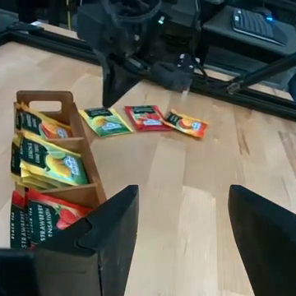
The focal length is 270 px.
<question>What is the distance between the camera and the narrow wooden tray at (x=52, y=156)? No need to be exact.</question>
<answer>Around 28 centimetres.</answer>
<question>camera to the surface at (x=46, y=209) longer than camera to the surface at (x=245, y=232)?</question>
<answer>Yep.</answer>
<question>Estimate the camera's range to the surface at (x=81, y=42). No need to be exact.</question>
<answer>Around 65 centimetres.</answer>
<question>Say whether the surface at (x=288, y=242) sits closer to the lens than the surface at (x=152, y=164) does.</question>
<answer>Yep.</answer>
<question>Estimate the true distance between the surface at (x=152, y=164) and the narrow wooden tray at (x=52, y=156). No need to be exact.</question>
<answer>Around 15 centimetres.</answer>
<question>Determine whether the surface at (x=37, y=142) is located at a distance greater than 60 centimetres from the camera.</question>
<answer>Nope.</answer>
<question>Distance from the surface at (x=81, y=42) to the surface at (x=288, y=242)? No need to be exact.</question>
<answer>Around 68 centimetres.</answer>
<question>Is the surface at (x=103, y=270) less than 11 centimetres from the camera?</question>
<answer>Yep.</answer>
